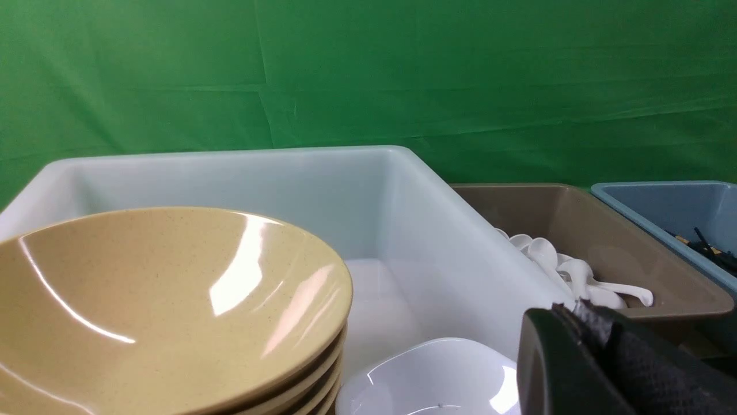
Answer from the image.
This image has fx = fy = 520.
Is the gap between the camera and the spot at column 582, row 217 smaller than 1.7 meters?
yep
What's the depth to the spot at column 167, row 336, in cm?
39.1
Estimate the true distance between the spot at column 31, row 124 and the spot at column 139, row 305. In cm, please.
41.0
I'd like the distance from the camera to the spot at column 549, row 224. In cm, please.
76.4
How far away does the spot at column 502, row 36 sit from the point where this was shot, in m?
0.682
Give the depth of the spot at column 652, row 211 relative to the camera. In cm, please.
76.0
